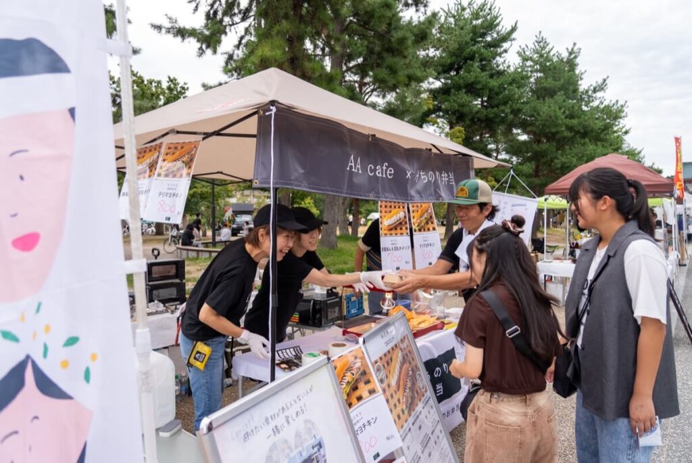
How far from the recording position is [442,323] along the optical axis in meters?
3.82

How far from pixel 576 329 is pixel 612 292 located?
1.15 feet

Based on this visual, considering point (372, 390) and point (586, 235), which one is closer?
point (372, 390)

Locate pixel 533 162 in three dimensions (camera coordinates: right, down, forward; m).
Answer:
(9.20, -3.36, 21.53)

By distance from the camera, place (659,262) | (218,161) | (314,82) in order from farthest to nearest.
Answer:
(314,82) → (218,161) → (659,262)

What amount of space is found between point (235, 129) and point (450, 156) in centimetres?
222

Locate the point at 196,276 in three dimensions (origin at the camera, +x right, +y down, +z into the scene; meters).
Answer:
(-4.05, 1.22, 11.93)

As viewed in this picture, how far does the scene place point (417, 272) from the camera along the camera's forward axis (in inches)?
146

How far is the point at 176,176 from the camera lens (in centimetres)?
265

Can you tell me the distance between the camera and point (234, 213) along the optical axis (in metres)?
43.2

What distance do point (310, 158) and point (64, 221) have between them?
1.81 metres

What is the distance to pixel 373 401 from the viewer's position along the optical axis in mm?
2213

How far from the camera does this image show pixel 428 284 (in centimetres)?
339

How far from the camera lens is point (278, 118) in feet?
7.91

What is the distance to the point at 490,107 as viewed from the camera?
788 inches

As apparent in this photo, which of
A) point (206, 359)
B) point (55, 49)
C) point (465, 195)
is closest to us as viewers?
point (55, 49)

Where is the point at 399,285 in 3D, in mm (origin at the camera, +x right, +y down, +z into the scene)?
(418, 423, 3412)

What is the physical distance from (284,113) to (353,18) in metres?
10.6

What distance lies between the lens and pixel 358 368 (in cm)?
228

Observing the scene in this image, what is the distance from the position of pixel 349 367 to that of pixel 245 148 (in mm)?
3372

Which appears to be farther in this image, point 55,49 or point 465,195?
point 465,195

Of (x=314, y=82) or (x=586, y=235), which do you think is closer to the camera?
(x=314, y=82)

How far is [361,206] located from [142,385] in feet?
121
